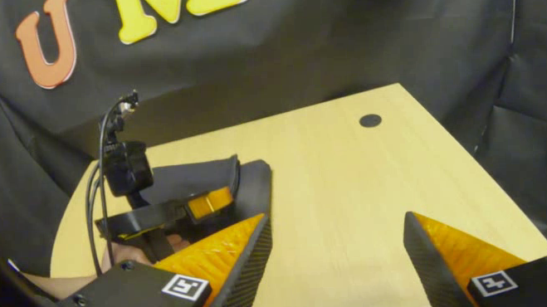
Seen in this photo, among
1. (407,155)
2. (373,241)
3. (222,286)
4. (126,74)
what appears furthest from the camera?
(126,74)

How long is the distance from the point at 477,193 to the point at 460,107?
1.767ft

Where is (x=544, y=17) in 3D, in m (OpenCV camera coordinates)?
(0.732, -0.399, 0.342)

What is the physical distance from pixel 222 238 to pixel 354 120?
56.9 centimetres

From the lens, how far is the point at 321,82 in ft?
2.235

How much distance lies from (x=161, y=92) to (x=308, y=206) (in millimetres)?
497

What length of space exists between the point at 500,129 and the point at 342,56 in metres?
0.689

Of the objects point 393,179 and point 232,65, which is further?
point 232,65

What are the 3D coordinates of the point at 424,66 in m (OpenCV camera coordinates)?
(0.432, -0.278, 0.638)

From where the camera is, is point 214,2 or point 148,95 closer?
point 214,2

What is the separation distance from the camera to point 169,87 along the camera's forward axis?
653 millimetres

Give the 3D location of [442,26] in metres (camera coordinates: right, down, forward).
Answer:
(0.449, -0.386, 0.534)

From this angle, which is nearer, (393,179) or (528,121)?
(393,179)

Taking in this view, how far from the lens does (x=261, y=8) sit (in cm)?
51.9

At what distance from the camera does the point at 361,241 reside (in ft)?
1.290

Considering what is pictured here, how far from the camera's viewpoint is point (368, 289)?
32.5 centimetres

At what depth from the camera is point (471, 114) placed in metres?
0.745

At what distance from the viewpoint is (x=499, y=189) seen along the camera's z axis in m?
0.335

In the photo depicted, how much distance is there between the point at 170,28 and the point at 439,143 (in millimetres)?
684

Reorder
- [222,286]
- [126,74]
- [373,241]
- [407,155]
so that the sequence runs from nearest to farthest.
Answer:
[222,286]
[373,241]
[407,155]
[126,74]

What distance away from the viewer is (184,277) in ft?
0.296

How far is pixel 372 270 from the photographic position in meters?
0.347

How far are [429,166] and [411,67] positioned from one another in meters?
0.377
